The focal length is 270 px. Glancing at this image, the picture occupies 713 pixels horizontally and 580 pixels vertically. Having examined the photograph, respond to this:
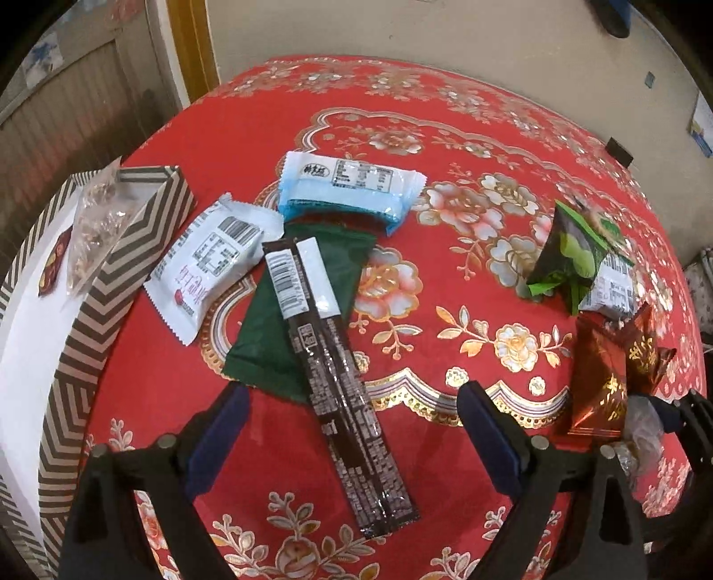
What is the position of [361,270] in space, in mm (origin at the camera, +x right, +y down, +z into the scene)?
(5, -19, 139)

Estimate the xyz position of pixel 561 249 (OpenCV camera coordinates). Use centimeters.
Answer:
(12.1, -3.4, 12.2)

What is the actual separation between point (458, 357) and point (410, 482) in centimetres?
6.5

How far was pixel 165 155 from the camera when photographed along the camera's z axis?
0.206 meters

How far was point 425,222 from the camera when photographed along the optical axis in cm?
16.5

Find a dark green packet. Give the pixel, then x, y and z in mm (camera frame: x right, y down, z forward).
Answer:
[266,338], at (-39, 14, 119)

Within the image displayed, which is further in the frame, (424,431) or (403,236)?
(403,236)

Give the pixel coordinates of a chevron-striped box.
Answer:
(79, 357)

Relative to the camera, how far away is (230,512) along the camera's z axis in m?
0.090

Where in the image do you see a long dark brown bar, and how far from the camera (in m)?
[343, 379], 0.106 m

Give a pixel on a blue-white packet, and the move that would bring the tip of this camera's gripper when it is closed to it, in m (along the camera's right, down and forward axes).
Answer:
(347, 187), offset (-0.002, -0.100, 0.010)

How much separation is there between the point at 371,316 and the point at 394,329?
13 millimetres

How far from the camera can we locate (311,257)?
0.402ft

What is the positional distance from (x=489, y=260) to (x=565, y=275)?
0.051m

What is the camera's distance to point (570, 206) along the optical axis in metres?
0.194

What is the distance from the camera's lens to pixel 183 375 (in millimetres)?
118

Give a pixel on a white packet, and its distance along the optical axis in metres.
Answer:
(209, 263), 0.124 metres

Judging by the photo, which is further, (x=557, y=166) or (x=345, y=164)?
(x=557, y=166)

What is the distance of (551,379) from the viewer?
0.123 metres

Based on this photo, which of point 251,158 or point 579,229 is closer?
point 579,229

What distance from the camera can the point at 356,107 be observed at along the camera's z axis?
0.239m

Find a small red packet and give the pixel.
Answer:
[53,263]

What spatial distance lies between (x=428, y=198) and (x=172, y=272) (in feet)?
0.556
